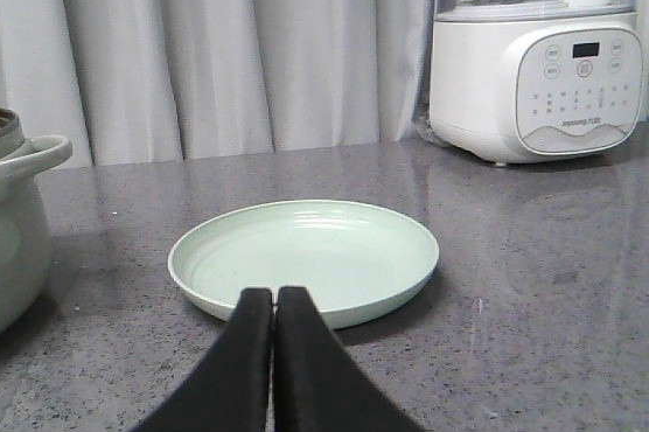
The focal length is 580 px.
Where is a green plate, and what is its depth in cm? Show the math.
Position in the image: (362, 256)
Edge pixels: (171, 251), (432, 271)
Size in pixels = √((432 - 171)² + (271 - 251)²) = 262 px
Actual size ≈ 19.4 cm
Distance from the camera = focal length × actual size / size in pixels = 580 × 19.4 / 262 = 42.9 cm
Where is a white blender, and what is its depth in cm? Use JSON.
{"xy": [536, 54], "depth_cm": 61.3}
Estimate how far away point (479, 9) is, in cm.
68.8
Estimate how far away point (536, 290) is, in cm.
41.4
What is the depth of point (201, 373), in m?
0.084
